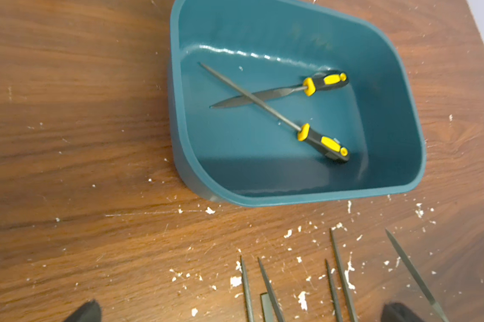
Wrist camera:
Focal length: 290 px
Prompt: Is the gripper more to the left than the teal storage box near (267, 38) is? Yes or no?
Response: Yes.

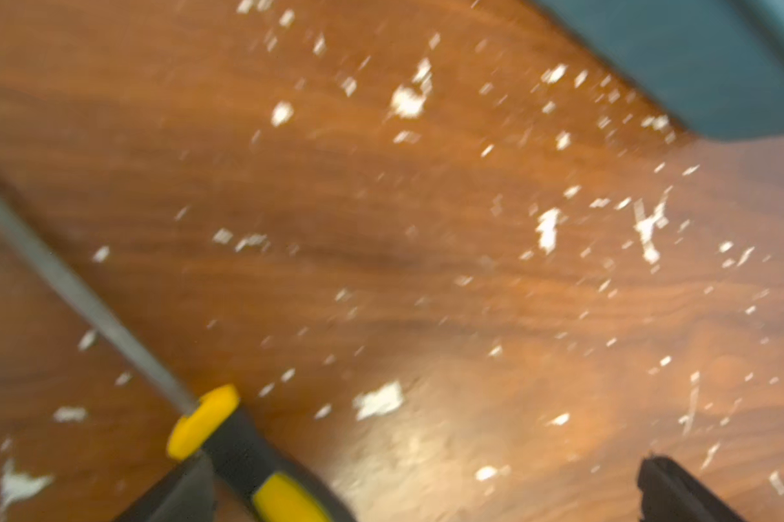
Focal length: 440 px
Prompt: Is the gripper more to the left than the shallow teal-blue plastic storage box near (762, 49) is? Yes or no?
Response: Yes.

